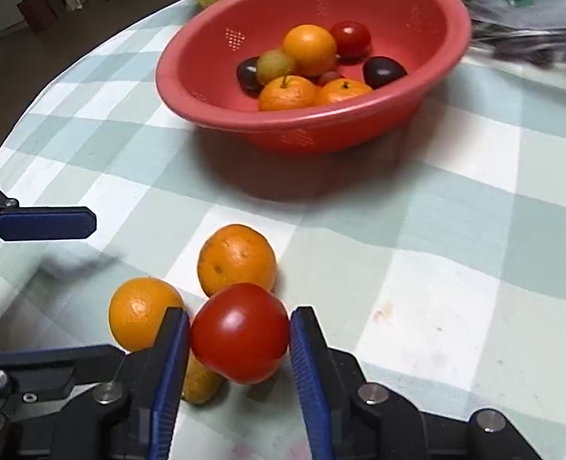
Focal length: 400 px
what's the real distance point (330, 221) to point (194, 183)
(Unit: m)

Straight line: 0.091 m.

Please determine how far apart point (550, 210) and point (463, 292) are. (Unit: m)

That's roughly 0.069 m.

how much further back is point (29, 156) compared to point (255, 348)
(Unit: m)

About 0.210 m.

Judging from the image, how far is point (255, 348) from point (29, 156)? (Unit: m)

Best guess: 0.330 m.

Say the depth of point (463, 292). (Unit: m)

Roughly 0.164 m.

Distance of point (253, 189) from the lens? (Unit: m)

It's roughly 0.227 m from the lens.

